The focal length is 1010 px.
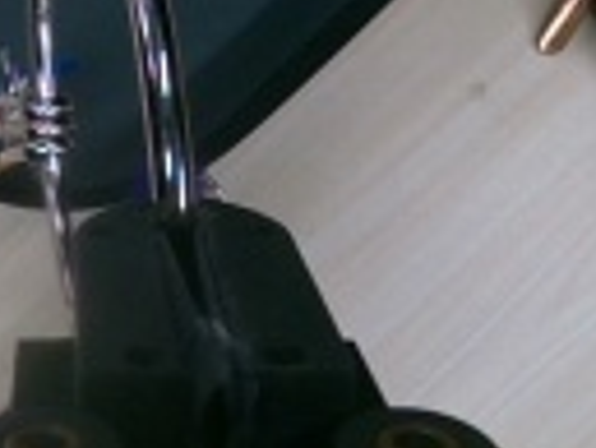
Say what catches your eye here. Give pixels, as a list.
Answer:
- large metal key ring (113, 11)

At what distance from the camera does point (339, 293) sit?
34.5 centimetres

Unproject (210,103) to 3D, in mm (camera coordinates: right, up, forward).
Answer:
(-28, 38, 317)

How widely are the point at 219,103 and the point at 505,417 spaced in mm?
155

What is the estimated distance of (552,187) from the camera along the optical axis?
0.37 metres

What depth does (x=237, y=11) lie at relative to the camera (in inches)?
12.41

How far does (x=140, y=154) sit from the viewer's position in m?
0.31

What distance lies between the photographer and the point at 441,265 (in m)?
0.36

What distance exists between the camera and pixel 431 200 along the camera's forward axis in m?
0.35

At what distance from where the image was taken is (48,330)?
312 millimetres

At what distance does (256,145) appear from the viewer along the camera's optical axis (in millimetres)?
326

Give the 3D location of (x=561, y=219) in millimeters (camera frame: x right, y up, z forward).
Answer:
(87, 2, 369)

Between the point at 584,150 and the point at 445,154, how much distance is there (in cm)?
5.1

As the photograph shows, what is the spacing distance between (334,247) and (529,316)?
0.08 meters

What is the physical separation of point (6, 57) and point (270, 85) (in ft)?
0.27
